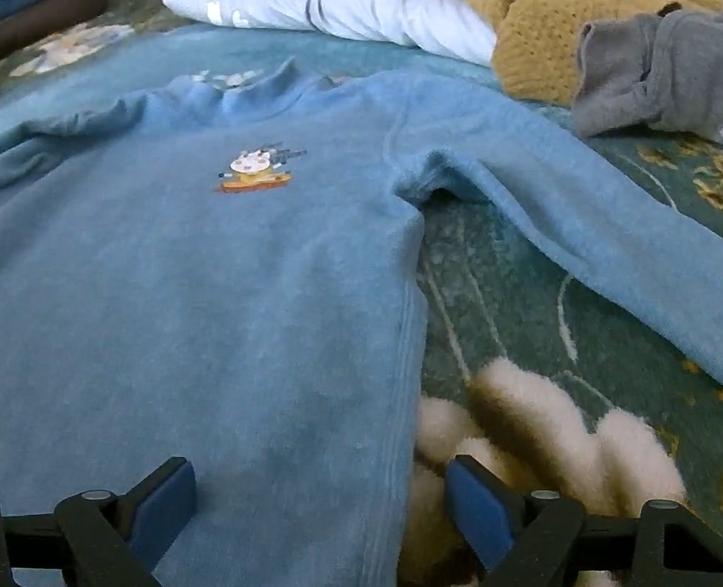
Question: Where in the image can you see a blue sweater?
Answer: [199, 300]

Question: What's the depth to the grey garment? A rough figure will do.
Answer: 29 cm

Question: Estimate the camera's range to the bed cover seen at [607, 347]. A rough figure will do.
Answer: 19 cm

